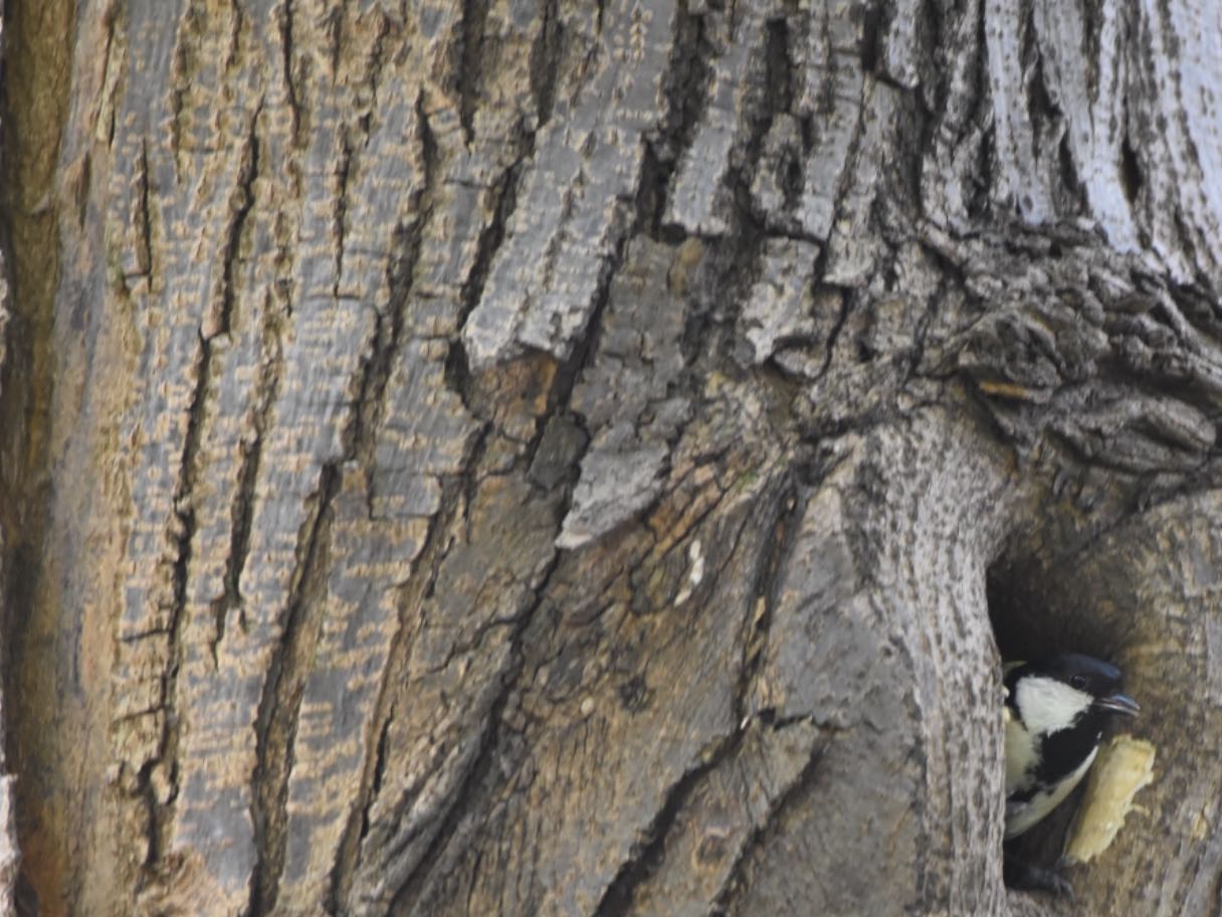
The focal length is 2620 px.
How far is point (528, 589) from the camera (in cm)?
41.5
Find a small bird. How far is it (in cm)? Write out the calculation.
Pixel: (1053, 733)
Edge pixels: (1012, 873), (1080, 655)
Apparent size = sqrt((1080 - 1012)**2 + (873 - 655)**2) = 228 px
True size ~ 5.1 cm
Distance from the camera = focal length * true size / apparent size = 2620 * 5.1 / 228 = 58.6 cm
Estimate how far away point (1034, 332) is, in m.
0.442
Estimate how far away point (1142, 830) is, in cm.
45.1
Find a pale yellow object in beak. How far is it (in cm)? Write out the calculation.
Pixel: (1109, 797)
Edge pixels: (1078, 861), (1138, 739)
Apparent size = sqrt((1138 - 1078)**2 + (861 - 739)**2) = 136 px
True size ~ 2.4 cm
Distance from the camera = focal length * true size / apparent size = 2620 * 2.4 / 136 = 46.2 cm
